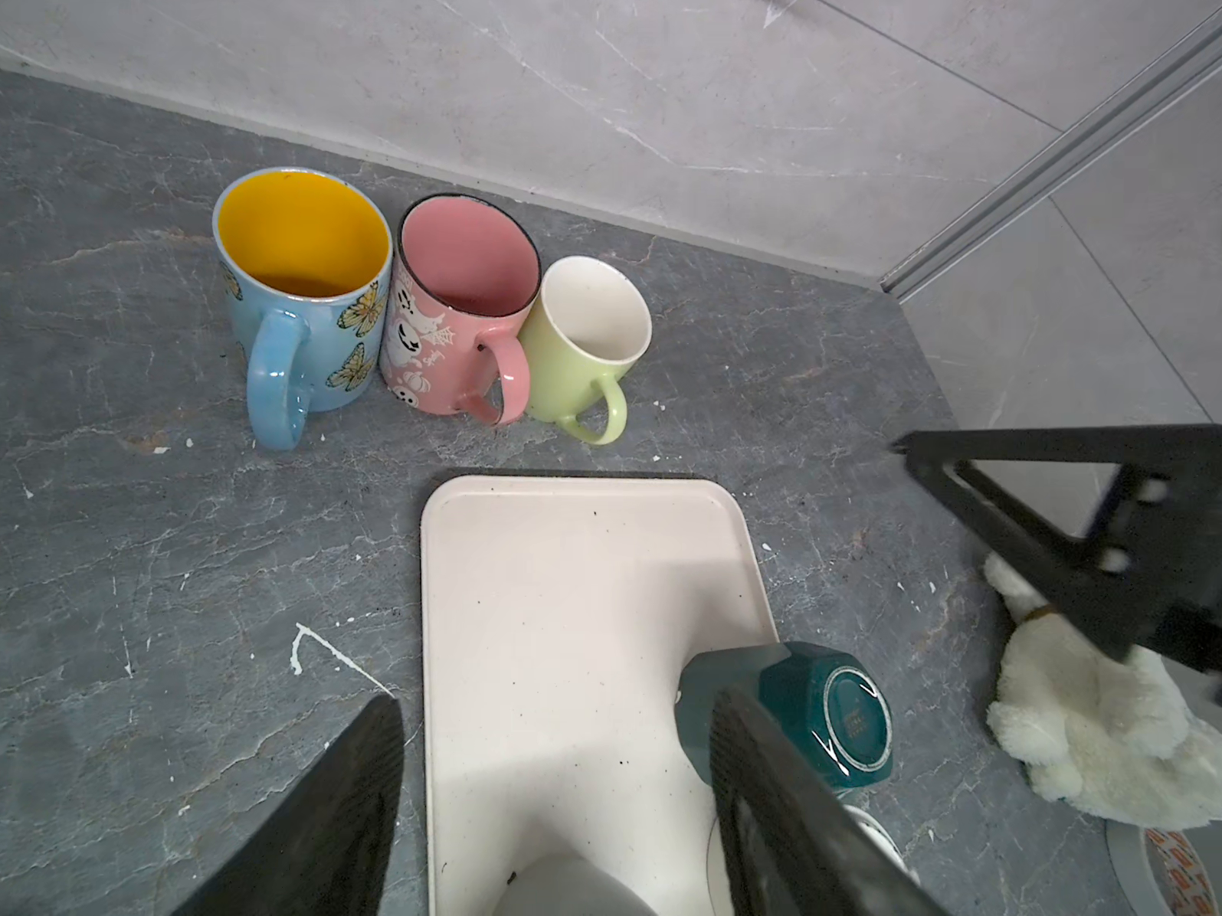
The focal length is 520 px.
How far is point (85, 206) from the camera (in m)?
0.346
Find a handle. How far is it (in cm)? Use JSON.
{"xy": [276, 404], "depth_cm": 25.6}
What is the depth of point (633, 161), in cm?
54.0
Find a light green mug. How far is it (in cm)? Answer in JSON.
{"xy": [588, 327], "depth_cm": 39.1}
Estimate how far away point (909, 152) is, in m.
0.583
